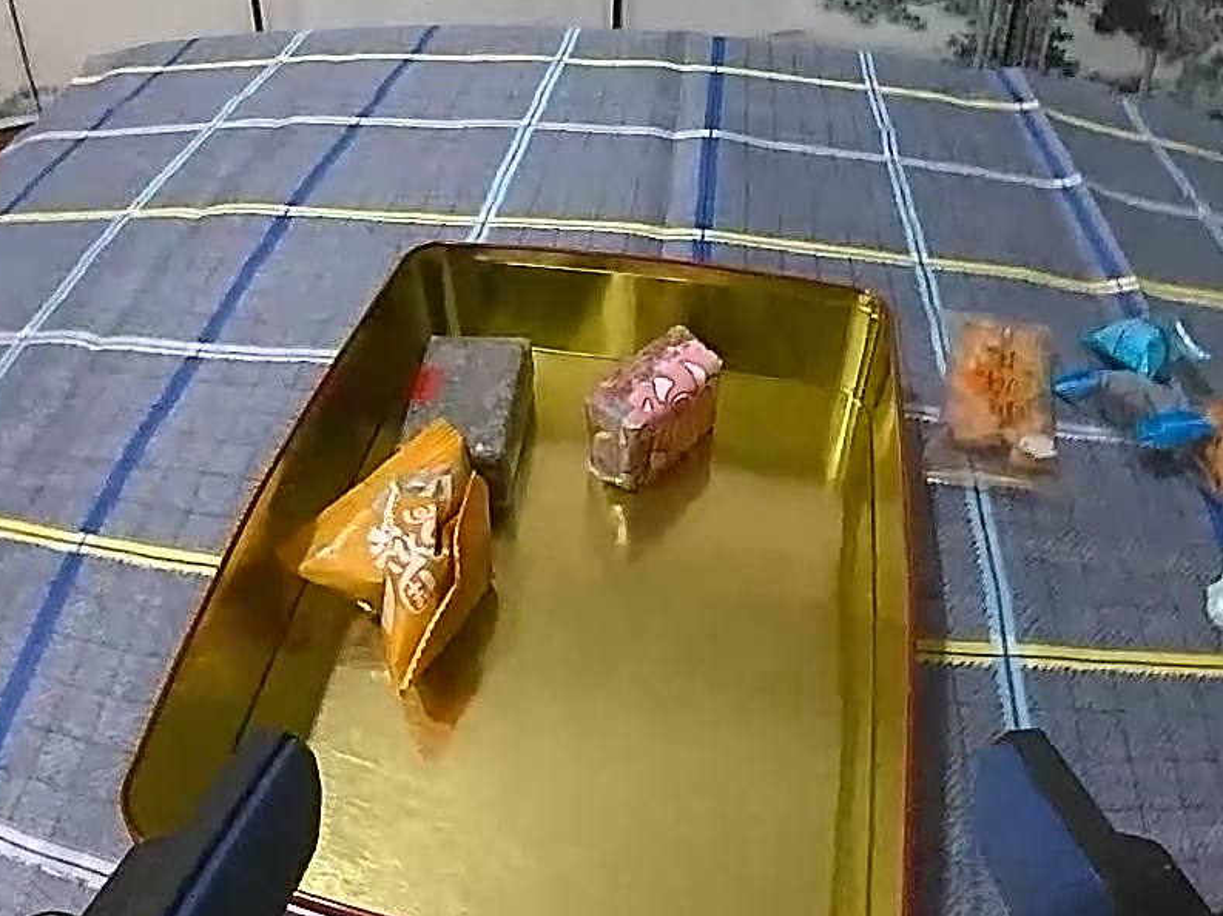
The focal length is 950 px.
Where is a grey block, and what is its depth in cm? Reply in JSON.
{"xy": [480, 398], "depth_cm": 30.9}
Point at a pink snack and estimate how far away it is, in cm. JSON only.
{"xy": [653, 406], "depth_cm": 30.2}
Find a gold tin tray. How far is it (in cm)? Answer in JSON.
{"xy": [657, 827], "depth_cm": 24.0}
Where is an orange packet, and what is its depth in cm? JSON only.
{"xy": [406, 545], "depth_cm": 25.1}
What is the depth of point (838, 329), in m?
0.33
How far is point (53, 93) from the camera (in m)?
1.22
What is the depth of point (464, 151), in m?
0.49
